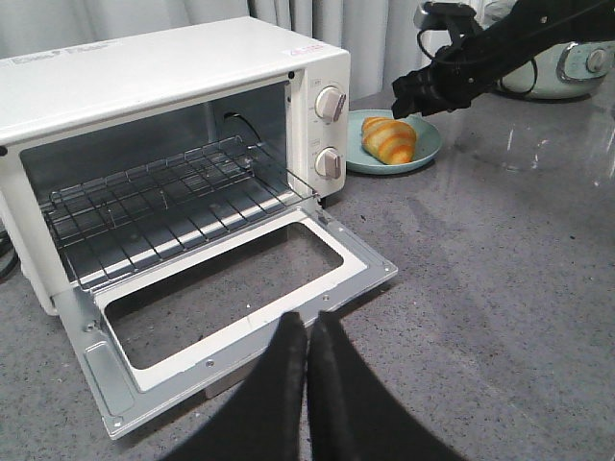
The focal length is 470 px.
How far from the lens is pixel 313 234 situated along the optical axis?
0.531 meters

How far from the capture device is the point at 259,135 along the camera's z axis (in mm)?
595

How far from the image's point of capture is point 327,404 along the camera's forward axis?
8.0 centimetres

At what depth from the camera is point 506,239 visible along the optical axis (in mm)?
558

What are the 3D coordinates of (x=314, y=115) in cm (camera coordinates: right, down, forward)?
(0.7, -10.3, 52.0)

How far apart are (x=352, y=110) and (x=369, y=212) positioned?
352 mm

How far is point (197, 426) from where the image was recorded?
373 mm

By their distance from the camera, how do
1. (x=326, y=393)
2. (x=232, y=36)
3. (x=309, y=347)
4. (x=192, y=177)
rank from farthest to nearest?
(x=192, y=177), (x=232, y=36), (x=309, y=347), (x=326, y=393)

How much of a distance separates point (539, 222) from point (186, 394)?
17.92 inches

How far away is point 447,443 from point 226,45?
44.4 centimetres

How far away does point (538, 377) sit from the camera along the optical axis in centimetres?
40.3

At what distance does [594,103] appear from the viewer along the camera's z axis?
877mm

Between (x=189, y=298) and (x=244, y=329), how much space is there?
104 mm

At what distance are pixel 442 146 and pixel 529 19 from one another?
296 millimetres

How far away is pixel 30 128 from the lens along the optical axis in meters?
0.351

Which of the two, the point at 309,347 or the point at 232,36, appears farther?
the point at 232,36

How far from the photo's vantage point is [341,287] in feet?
1.481

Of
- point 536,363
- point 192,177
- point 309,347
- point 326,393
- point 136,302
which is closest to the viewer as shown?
point 326,393

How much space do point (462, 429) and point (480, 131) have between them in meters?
0.551

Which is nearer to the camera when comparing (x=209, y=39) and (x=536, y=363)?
(x=536, y=363)

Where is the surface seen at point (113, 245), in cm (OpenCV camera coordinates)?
(-20.7, 3.8, 50.3)

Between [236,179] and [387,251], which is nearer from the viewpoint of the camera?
[387,251]

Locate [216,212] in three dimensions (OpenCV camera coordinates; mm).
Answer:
(-107, 4, 548)
